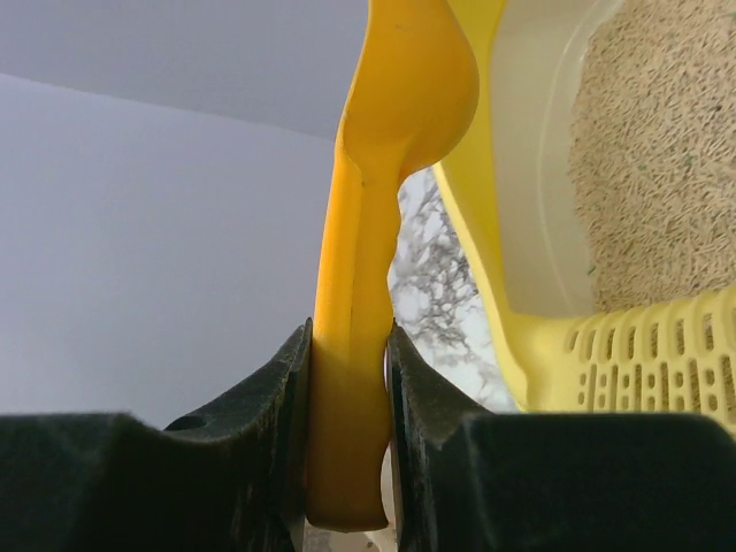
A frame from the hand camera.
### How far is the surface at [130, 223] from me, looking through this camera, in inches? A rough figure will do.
31

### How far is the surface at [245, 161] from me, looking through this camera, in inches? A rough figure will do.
35

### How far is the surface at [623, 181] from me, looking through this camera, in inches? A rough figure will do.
12

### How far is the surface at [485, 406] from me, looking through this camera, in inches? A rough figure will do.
18

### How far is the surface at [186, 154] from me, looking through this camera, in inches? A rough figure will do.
33

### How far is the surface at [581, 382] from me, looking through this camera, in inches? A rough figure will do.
9

